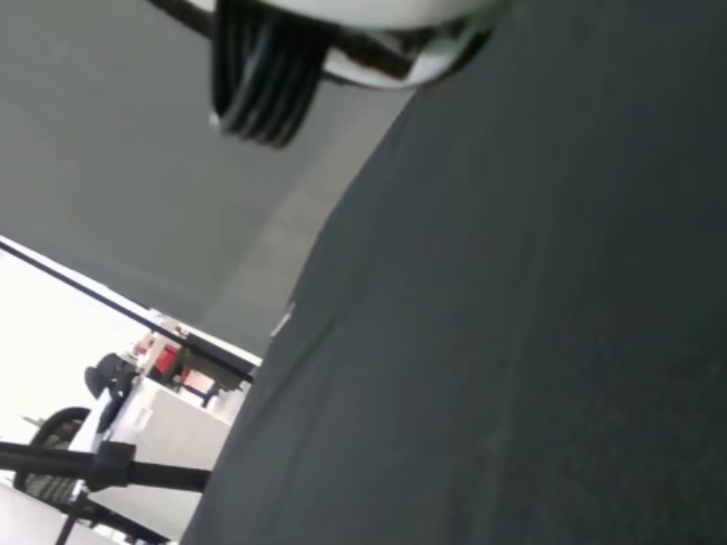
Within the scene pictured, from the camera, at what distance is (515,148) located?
0.44 meters

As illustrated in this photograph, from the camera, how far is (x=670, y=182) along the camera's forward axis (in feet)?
0.88

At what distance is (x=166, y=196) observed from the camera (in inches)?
55.53

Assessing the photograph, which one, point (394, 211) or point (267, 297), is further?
point (267, 297)

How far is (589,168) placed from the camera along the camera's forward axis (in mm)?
335

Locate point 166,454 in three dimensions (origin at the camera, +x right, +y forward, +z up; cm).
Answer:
(-52.1, 255.5, -48.4)

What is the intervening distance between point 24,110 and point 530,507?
1.22 meters

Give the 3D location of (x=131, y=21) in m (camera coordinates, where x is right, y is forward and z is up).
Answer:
(-0.271, 1.150, 0.293)

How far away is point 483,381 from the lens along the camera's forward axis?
315 mm

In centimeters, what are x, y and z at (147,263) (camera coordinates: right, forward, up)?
(-34.6, 155.3, 1.4)

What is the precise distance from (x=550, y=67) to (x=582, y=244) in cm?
18.6

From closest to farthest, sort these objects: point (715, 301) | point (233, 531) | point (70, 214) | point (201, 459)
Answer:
point (715, 301), point (233, 531), point (70, 214), point (201, 459)

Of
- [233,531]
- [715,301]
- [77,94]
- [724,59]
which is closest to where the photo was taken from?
[715,301]

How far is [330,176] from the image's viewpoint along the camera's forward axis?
52.79 inches

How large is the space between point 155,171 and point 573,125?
1.06 metres

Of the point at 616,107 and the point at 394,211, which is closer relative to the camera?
the point at 616,107

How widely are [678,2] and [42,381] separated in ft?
17.59

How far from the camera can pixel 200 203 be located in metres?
1.41

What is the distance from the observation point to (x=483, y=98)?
572mm

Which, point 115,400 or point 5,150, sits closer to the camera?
point 5,150

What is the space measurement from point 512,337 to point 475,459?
46 millimetres

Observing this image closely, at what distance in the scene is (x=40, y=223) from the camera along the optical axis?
1513 millimetres

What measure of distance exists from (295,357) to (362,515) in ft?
1.13
